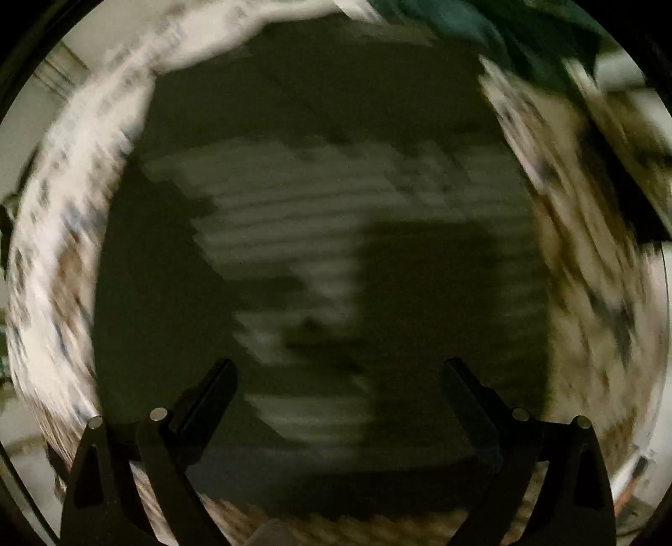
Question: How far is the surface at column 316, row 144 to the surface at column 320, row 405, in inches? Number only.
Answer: 9.2

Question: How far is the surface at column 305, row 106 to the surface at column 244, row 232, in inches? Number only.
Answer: 6.2

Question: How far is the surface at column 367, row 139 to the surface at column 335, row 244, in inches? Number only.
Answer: 4.5

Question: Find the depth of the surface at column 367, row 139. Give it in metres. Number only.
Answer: 0.219

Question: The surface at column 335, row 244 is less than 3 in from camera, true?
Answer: No.

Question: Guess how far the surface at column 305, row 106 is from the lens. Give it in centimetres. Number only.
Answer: 22.6

